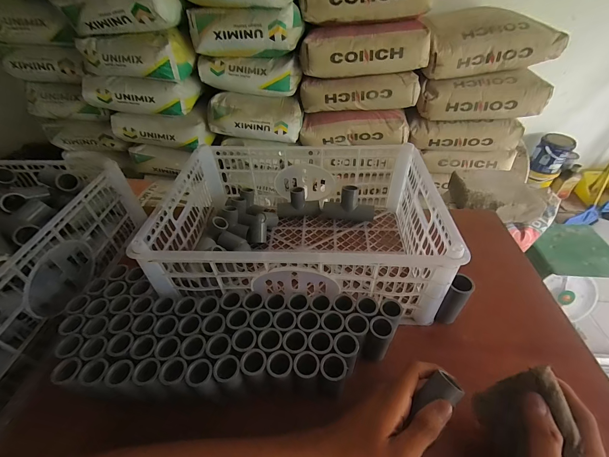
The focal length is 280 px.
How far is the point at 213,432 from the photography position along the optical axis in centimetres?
27.0

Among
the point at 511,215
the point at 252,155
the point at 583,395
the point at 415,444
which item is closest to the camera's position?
the point at 415,444

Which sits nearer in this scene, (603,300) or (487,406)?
(487,406)

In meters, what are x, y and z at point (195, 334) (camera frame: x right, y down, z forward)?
(-0.129, 0.125, 0.332)

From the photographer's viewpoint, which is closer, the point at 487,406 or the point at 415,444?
the point at 415,444

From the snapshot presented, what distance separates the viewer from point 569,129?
64.49 inches

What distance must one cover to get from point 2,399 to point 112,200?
297mm

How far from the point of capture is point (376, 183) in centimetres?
56.0

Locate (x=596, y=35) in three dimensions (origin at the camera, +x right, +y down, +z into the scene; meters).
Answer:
(1.451, -0.957, 1.399)

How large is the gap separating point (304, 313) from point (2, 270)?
33.7 cm

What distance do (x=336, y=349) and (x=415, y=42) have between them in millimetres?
952

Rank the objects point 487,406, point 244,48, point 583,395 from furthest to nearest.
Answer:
point 244,48
point 583,395
point 487,406

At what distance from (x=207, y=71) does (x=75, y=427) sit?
1.054 metres

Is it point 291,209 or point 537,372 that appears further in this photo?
point 291,209

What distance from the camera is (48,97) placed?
114.9 centimetres

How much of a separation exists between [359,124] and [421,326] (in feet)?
2.657

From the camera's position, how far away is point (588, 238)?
3.107 ft

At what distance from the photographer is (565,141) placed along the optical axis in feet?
4.950

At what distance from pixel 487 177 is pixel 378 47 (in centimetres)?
53.7

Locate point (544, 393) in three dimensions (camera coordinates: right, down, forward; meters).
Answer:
(0.212, 0.146, 0.249)

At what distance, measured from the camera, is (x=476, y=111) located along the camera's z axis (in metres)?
0.981

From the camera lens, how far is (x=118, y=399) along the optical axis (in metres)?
0.284

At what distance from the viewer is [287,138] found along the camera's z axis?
105.9cm
